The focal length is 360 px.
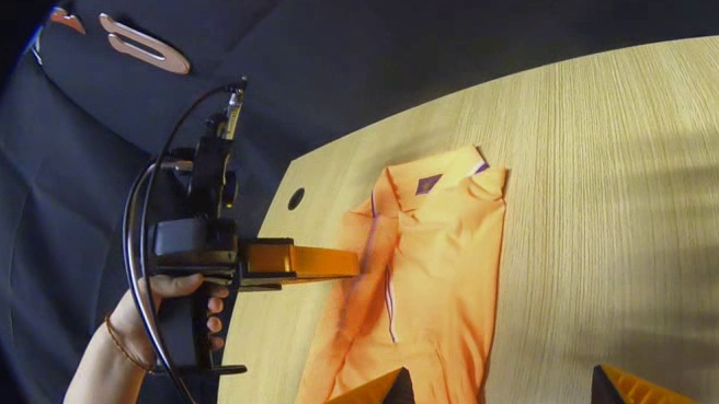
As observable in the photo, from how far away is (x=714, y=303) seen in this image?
0.428 feet

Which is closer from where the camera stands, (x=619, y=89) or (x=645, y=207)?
(x=645, y=207)

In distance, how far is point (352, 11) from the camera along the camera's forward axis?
1.311ft

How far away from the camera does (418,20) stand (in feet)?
1.26

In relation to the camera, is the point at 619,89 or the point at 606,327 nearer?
the point at 606,327

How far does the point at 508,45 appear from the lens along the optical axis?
38.0 centimetres

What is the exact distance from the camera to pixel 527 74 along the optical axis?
0.41m

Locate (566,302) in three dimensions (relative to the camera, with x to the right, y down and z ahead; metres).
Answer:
(0.151, 0.087, 0.220)

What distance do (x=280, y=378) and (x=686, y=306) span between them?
51.4cm

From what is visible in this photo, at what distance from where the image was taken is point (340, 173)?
624mm

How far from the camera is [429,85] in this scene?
1.659 ft

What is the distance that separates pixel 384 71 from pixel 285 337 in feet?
1.54

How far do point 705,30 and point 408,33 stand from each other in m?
0.38

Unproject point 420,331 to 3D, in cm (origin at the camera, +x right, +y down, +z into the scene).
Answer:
(5.1, 13.6, 30.6)

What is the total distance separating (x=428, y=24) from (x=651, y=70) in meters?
0.27

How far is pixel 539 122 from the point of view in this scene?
1.131 feet

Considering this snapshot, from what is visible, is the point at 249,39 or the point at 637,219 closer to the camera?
the point at 637,219

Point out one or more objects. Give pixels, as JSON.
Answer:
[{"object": "thin bracelet", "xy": [114, 337]}]
